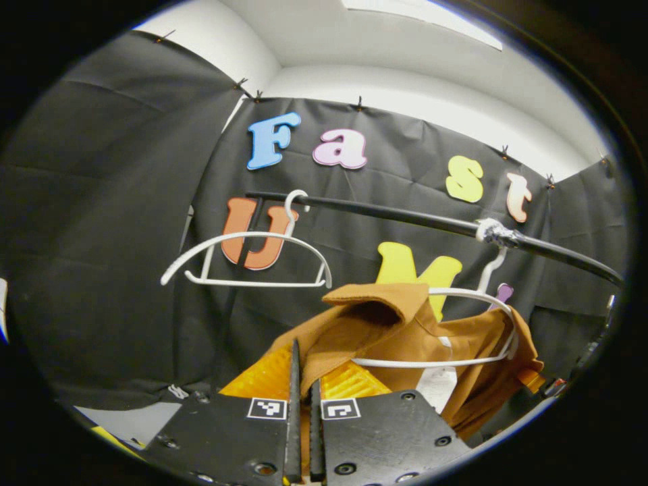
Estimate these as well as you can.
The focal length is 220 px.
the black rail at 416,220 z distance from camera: 0.237 meters.
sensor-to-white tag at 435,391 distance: 0.159 meters.
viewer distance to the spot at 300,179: 0.845 meters.
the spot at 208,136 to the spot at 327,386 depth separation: 0.718 meters.
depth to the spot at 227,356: 0.789 meters.
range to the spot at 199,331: 0.791 meters.
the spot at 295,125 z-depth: 0.863 meters.
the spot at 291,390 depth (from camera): 0.074 meters.
